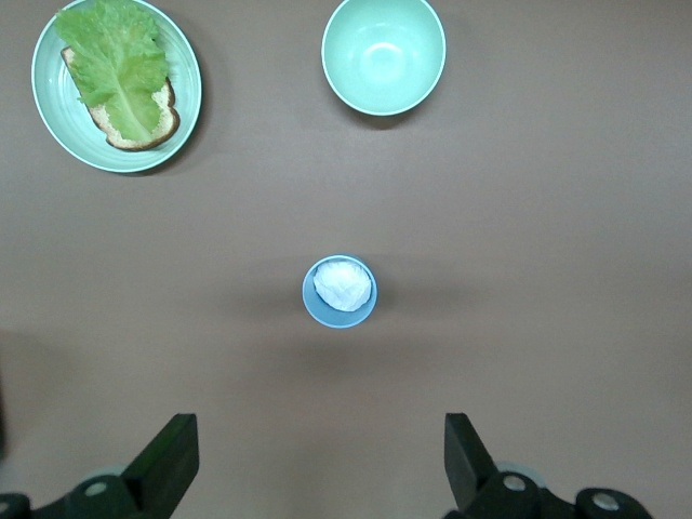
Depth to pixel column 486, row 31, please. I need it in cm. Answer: Somewhere near 49.5 cm.
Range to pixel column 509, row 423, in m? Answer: 0.577 m from the camera.
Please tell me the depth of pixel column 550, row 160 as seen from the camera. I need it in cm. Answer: Looks like 51.9 cm.
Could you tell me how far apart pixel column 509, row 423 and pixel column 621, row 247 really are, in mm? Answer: My estimate is 277 mm.
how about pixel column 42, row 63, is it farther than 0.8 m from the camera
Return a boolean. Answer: false
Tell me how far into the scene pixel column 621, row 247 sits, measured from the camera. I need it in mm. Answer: Estimated at 535 mm.
